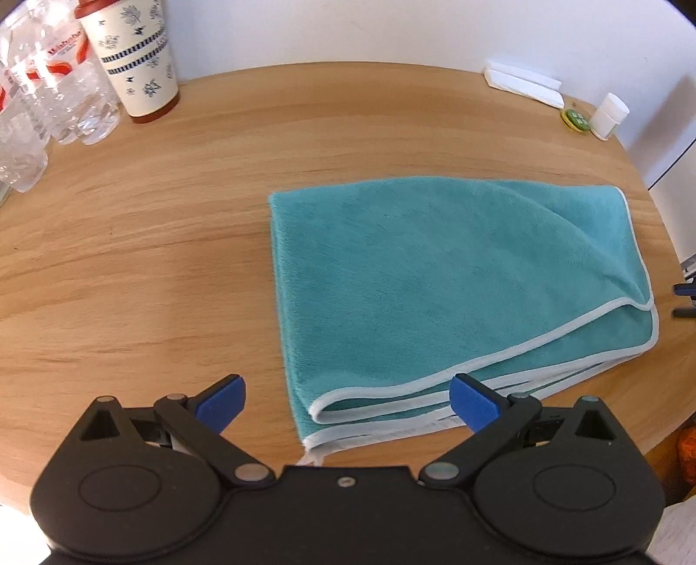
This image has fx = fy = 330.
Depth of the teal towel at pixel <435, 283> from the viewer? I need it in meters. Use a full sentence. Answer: The range from the camera to the teal towel at pixel <435, 283> is 0.221 meters.
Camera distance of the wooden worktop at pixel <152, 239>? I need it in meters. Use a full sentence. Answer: The wooden worktop at pixel <152, 239> has a depth from the camera of 0.228 meters.
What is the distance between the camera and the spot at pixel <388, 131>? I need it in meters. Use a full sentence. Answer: The image puts the spot at pixel <388, 131> at a depth of 0.270 meters.
